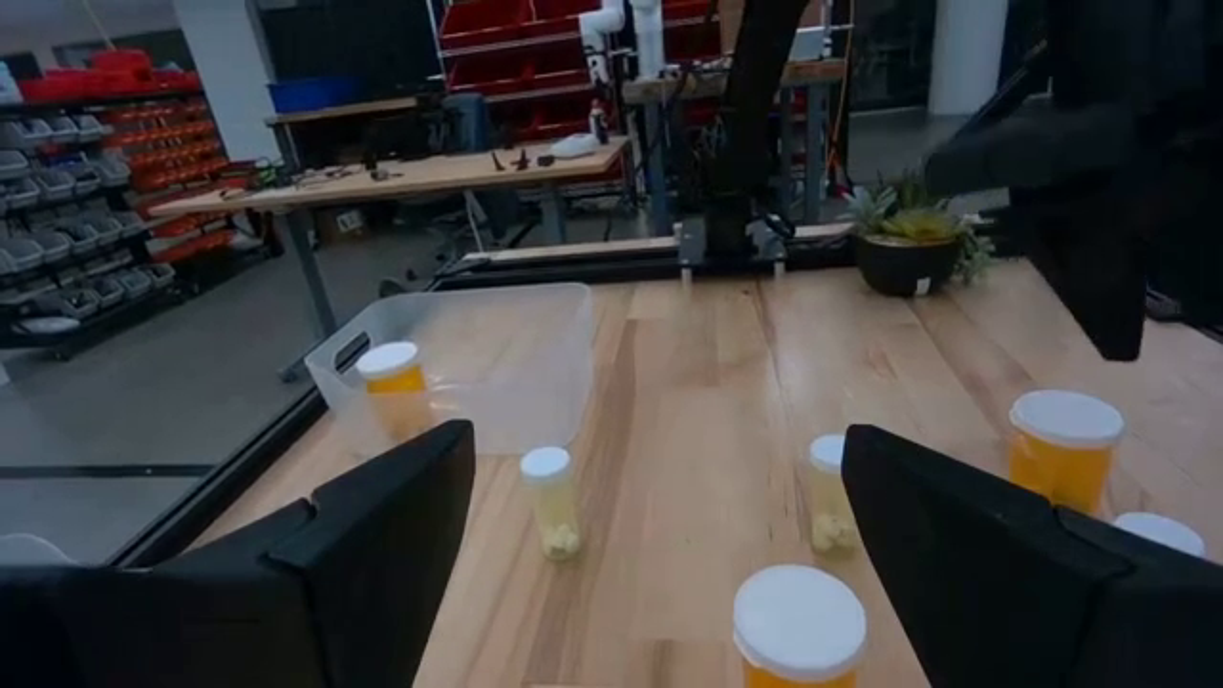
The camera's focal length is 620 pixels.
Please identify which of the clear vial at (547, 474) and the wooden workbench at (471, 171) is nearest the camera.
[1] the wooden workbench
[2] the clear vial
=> 2
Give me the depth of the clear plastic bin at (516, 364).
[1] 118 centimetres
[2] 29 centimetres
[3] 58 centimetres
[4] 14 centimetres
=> 3
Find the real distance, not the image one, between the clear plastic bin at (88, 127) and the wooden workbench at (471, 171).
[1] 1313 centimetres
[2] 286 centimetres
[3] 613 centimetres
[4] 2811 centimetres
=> 2
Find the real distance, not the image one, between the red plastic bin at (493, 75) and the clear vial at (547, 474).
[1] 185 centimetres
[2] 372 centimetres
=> 2
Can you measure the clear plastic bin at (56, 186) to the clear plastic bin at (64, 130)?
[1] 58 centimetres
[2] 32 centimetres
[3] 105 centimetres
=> 2
